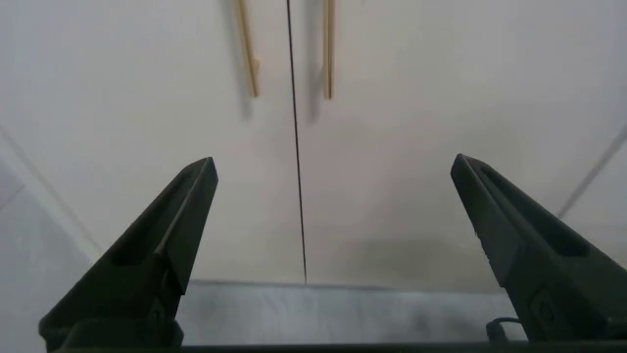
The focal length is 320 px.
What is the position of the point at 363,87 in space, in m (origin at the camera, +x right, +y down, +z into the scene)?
(0.058, -0.103, 0.360)

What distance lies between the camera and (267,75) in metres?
0.352

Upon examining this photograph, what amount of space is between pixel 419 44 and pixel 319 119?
13.6cm

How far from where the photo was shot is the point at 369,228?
54.5 centimetres

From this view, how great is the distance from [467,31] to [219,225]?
0.444 metres

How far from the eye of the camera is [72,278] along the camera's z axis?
601 millimetres

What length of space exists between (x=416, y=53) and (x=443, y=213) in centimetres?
27.7

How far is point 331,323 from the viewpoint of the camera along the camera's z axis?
749 mm

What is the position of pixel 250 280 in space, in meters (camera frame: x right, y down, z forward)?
(-0.132, 0.216, 0.680)

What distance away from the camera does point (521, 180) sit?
458 mm

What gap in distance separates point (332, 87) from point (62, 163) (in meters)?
0.390

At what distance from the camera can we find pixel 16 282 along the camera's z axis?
488mm

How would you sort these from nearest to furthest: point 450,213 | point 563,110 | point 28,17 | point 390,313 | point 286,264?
point 28,17 < point 563,110 < point 450,213 < point 286,264 < point 390,313

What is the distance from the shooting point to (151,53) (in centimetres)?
33.3

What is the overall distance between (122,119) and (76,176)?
5.70 inches

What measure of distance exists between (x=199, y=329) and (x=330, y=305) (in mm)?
313

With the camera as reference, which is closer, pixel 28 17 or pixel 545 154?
pixel 28 17

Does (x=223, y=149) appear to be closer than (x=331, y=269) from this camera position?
Yes

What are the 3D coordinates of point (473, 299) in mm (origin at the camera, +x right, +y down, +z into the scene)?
(395, 294, 776)

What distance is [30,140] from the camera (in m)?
0.413

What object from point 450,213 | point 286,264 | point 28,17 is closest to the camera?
point 28,17

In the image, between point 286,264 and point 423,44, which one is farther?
point 286,264

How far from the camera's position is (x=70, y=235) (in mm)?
559
